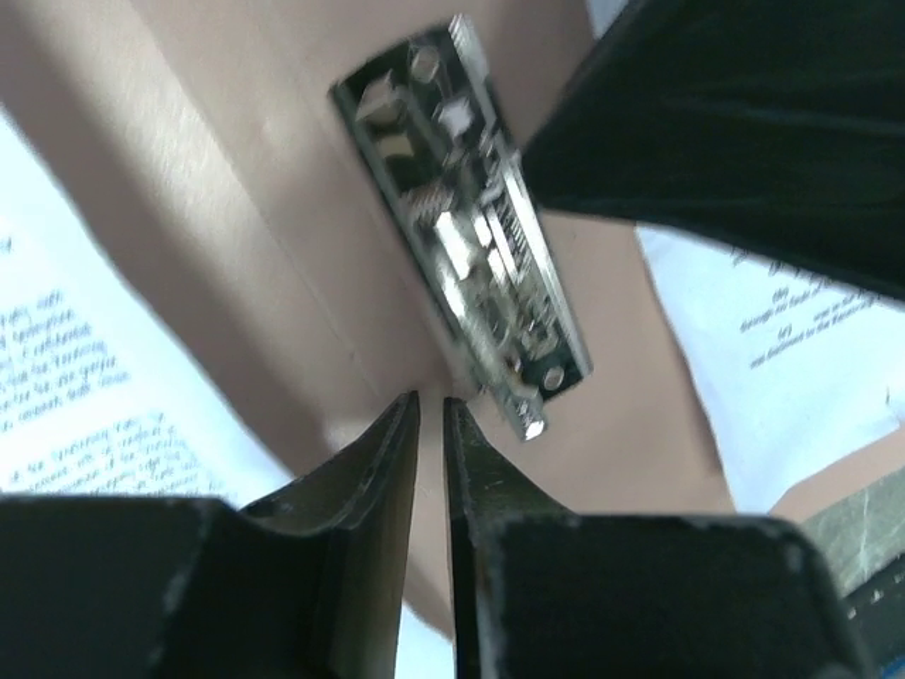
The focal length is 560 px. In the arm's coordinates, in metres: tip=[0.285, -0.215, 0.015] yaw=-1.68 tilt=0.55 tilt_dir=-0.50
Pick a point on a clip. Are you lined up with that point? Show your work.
Clip: pixel (467, 241)
Going straight down, the gripper lands at: (426, 403)
Error right in the picture: about 0.010 m
Error up in the picture: about 0.045 m
Picture right, in the arm's axes = (cos(yaw), sin(yaw)) = (cos(-1.68), sin(-1.68)) = (-0.109, -0.994)
Picture up, in the arm's axes = (-sin(yaw), cos(yaw)) = (0.994, -0.109)
Move = error right * picture right + error up * picture up = 0.010 * (-0.109, -0.994) + 0.045 * (0.994, -0.109) = (0.044, -0.015) m
Target = tip + move = (0.285, -0.215) + (0.044, -0.015) = (0.329, -0.230) m
Distance to move = sqrt(0.044^2 + (-0.015)^2) = 0.046 m
Lined up (within 0.02 m)? 0.046 >= 0.02, so no
